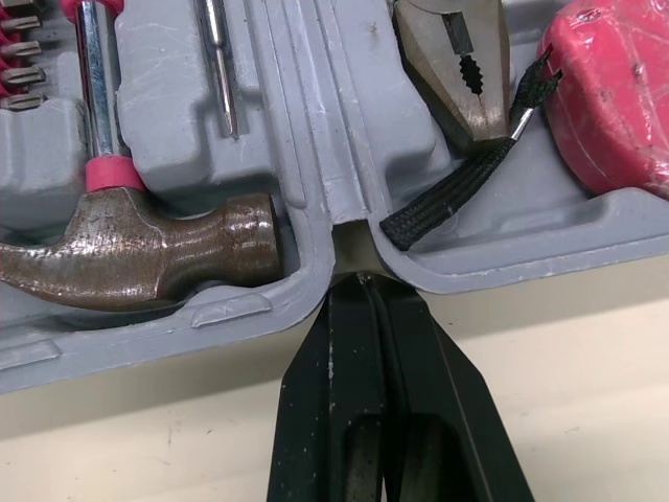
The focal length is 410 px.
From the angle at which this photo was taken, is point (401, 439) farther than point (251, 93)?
No

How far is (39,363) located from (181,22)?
80 mm

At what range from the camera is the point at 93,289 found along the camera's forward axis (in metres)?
0.081

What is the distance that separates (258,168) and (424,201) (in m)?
0.037

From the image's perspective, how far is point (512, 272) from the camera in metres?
0.078

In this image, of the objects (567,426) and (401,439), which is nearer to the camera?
(401,439)

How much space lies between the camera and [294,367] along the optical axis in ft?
0.235

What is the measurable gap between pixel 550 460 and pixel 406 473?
48 mm

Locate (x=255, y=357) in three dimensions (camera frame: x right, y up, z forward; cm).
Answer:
(-1.9, -2.5, 9.7)

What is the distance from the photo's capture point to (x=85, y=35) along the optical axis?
0.097m

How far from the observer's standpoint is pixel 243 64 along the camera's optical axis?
0.093 m

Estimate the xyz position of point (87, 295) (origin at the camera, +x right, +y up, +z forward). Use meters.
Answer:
(-0.050, -0.009, 0.081)

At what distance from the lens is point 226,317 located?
7.6 cm

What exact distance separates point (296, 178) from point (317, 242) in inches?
0.56

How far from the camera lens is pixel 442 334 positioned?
7.9 cm

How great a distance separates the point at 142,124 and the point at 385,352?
0.070 metres

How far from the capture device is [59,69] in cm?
10.0

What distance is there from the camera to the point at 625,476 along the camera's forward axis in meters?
0.091

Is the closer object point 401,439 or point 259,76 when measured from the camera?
point 401,439

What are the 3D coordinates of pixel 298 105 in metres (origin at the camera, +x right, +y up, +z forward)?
(-0.008, 0.031, 0.087)

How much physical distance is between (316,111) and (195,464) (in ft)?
0.272
